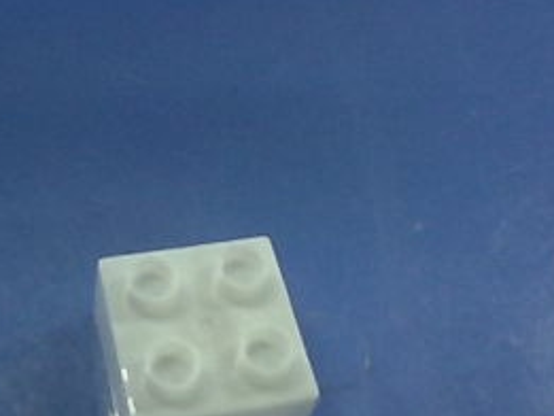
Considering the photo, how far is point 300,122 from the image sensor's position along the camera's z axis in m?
0.225

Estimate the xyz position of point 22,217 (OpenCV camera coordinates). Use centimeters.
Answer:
(-5.2, 0.2, 19.7)

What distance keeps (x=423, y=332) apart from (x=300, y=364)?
4.1 cm

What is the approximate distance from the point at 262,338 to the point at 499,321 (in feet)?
0.196

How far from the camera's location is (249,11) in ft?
0.794

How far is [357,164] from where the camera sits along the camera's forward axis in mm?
221

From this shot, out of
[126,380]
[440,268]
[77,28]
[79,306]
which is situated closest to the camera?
[126,380]

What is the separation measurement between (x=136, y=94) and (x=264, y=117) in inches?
1.16

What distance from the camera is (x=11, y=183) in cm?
20.1

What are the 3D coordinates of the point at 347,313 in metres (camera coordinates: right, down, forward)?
(0.014, 0.021, 0.199)

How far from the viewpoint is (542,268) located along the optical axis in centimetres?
21.4

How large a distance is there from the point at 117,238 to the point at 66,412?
39 mm

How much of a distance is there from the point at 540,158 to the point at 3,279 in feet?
0.404

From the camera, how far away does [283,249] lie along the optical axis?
0.670ft

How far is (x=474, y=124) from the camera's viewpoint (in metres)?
0.233

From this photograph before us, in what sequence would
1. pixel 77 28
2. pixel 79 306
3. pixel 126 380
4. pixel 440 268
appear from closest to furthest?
pixel 126 380
pixel 79 306
pixel 440 268
pixel 77 28

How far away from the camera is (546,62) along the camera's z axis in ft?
0.817

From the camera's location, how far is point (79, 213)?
200mm

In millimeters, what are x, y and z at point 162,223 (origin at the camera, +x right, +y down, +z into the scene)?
(-24, 3, 202)

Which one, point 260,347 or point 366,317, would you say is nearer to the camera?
point 260,347

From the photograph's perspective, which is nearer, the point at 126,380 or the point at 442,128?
the point at 126,380

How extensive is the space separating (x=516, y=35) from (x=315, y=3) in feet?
0.166

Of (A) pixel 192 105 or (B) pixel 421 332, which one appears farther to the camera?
(A) pixel 192 105
